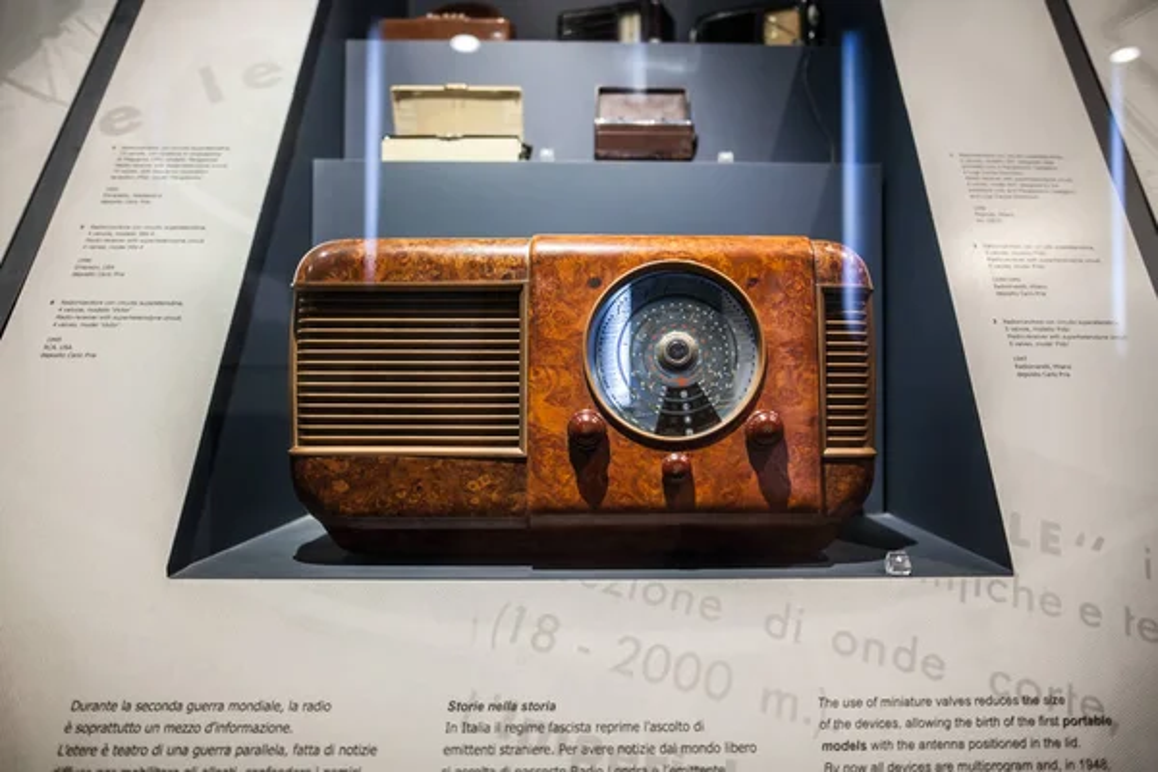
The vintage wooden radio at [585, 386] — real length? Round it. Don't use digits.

Eleven inches.

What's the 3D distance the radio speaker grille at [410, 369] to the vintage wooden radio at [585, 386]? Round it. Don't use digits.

Three inches.

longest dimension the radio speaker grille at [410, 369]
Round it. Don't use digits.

Four inches.

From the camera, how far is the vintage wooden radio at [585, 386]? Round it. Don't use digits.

Twenty-one inches.

